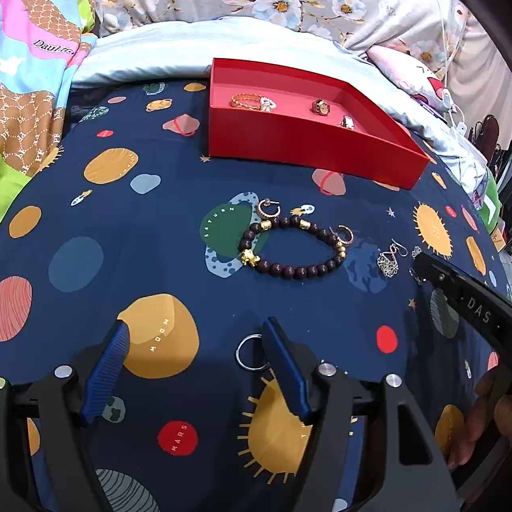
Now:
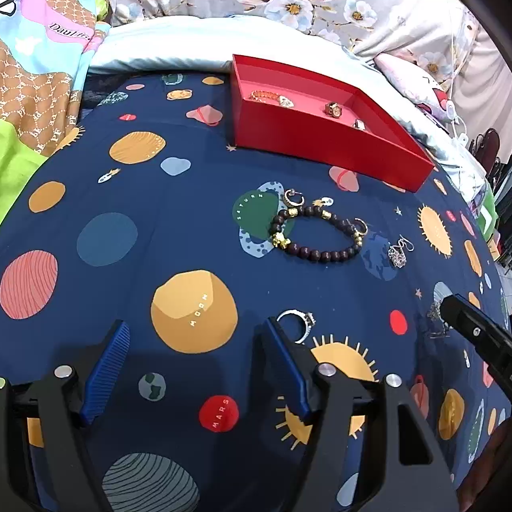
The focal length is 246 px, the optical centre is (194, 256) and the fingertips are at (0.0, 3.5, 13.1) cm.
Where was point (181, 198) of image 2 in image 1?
[148, 217]
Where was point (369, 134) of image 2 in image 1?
[357, 131]
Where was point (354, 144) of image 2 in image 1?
[340, 143]
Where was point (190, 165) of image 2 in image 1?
[159, 182]
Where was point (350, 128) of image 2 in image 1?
[335, 128]
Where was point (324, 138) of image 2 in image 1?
[307, 140]
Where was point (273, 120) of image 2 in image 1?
[250, 126]
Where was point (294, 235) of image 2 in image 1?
[266, 250]
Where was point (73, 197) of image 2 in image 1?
[47, 222]
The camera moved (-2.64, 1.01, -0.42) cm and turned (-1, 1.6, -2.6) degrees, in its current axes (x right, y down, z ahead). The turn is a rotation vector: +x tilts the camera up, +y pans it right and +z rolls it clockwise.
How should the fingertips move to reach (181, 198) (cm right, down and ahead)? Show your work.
In image 1: (148, 217)
Lens distortion: small
Without the rotation = (148, 217) rotated by (1, -1.6, 2.6) degrees = (143, 210)
Parallax in x = 143 - 181 = -38 px
Pixels from centre = 143 - 194 = -51 px
Depth = (focal length × move right - pixels from centre × move ahead) / parallax = (246 × (-2.64) - (-51) × (-0.42)) / (-38) = (-649.44 - 21.42) / (-38) = -670.86 / (-38) = 17.7 cm
Right of the camera ≈ -0.9 cm
Down from the camera ≈ -4.3 cm
From the fingertips = (right, down, depth) - fingertips = (-0.9, -4.3, 17.7) - (0.0, 3.5, 13.1) = (-0.9, -7.8, 4.6) cm
Is that point where the fingertips would close? no
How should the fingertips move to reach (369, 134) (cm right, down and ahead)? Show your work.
In image 1: (357, 131)
Lens distortion: too large to triangulate
Estimated depth ≈ 16.4 cm
Right of the camera ≈ 16.4 cm
Down from the camera ≈ -11.4 cm
From the fingertips = (right, down, depth) - fingertips = (16.4, -11.4, 16.4) - (0.0, 3.5, 13.1) = (16.4, -14.9, 3.3) cm
Is that point where the fingertips would close? no
